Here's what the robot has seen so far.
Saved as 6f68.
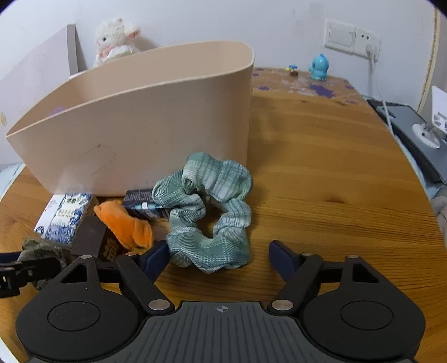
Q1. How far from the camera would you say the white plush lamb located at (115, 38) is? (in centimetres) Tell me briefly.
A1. 38.8 centimeters or so.

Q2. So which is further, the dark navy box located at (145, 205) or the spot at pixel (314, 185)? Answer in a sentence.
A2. That's the spot at pixel (314, 185).

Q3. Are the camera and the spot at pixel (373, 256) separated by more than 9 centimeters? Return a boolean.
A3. True

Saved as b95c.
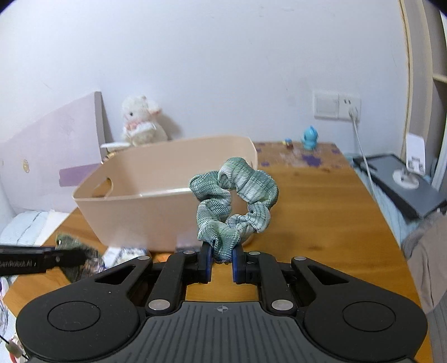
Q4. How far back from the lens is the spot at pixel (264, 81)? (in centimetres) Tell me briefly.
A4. Maybe 58.4 centimeters.

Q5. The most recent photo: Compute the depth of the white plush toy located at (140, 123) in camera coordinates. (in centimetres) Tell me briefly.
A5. Close to 61.7 centimeters.

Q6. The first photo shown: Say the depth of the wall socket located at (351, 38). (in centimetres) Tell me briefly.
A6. 36.3 centimeters from the camera.

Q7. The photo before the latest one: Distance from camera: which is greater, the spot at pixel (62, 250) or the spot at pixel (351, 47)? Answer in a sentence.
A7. The spot at pixel (351, 47) is deeper.

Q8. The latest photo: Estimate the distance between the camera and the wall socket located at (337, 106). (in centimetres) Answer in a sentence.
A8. The wall socket located at (337, 106) sits about 57.1 centimeters away.

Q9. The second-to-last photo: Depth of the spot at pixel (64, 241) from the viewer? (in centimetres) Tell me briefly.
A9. Approximately 15.8 centimeters.

